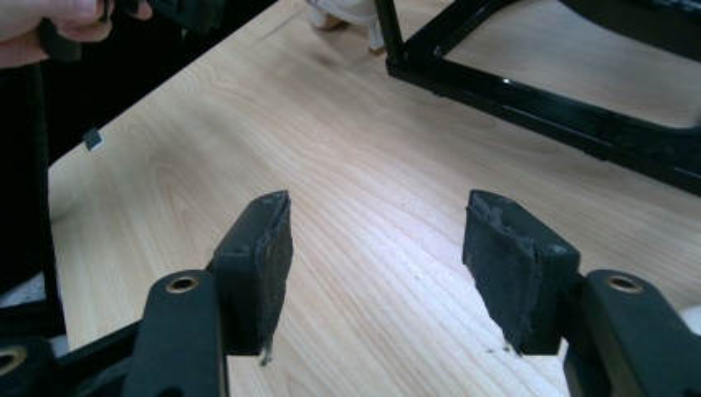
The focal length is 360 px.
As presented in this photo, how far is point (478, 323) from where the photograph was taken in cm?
19.3

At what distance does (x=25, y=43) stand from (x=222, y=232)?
0.206 meters

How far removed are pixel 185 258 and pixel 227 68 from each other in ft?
0.910

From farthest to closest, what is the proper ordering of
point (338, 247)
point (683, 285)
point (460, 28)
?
point (460, 28) → point (338, 247) → point (683, 285)

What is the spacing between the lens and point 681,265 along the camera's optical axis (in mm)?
178

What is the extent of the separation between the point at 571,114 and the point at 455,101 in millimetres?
87

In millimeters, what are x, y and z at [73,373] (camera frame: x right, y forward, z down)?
(-47, 61, 30)

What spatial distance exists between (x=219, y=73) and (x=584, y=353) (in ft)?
1.600

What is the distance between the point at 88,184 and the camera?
1.338 feet

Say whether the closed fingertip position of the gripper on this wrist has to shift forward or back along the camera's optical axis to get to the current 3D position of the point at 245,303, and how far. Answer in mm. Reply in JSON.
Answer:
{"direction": "back", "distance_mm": 42}

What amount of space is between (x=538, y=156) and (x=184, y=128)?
0.362 m

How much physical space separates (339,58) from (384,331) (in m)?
0.294

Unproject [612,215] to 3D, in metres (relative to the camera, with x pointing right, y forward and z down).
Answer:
(0.150, 0.203, 0.010)

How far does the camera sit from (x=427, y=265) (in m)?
0.221

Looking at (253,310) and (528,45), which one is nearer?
(253,310)

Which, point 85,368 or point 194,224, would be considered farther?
point 194,224

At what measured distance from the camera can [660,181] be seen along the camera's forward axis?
20.5 centimetres

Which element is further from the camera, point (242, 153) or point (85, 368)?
point (242, 153)

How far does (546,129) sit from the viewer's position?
0.801 ft

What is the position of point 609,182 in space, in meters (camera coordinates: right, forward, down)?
(0.156, 0.215, -0.009)

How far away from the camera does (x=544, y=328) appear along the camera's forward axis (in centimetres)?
7.3

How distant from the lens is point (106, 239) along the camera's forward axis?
340mm

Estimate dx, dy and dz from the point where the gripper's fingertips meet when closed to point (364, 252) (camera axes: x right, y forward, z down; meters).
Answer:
(0.001, 0.129, 0.030)

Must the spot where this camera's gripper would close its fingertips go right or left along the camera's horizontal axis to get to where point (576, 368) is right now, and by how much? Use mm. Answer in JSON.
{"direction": "right", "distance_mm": 33}

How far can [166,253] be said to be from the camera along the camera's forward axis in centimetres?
30.2

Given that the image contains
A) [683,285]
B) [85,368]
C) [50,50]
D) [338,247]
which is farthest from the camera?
[50,50]

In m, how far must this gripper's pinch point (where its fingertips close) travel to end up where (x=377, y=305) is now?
0.120
